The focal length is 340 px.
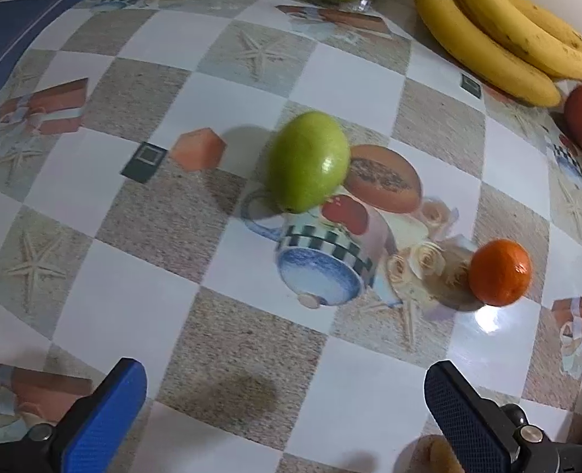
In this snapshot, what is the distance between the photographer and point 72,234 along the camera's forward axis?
0.523 feet

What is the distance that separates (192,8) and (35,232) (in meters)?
0.208

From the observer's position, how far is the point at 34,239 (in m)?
0.156

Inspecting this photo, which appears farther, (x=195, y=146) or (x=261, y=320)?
(x=195, y=146)

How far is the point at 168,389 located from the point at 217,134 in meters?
0.140

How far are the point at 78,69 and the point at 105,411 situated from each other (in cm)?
24.1

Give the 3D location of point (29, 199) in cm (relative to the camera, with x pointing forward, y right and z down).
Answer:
(16.3, -16.3, -2.7)

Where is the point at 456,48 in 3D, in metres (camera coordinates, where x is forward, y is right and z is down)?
(0.219, 0.134, -0.156)

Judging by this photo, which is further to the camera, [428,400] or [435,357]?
[435,357]

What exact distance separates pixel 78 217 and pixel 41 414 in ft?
0.372

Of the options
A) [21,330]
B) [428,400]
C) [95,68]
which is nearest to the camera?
[428,400]

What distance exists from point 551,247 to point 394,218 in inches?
5.01

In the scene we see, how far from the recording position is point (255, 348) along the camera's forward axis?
0.152 m

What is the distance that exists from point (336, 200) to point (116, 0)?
0.284 metres

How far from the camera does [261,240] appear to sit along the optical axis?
0.554 feet

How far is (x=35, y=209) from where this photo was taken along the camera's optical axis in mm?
162

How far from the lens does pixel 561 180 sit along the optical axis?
0.675 ft

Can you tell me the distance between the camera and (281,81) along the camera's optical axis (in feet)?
0.660

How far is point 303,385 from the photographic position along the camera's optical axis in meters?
0.148

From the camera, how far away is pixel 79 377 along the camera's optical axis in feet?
0.445

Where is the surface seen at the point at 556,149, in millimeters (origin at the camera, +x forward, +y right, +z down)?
(217, 230, -81)

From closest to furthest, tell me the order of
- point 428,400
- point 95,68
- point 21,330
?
point 428,400 → point 21,330 → point 95,68
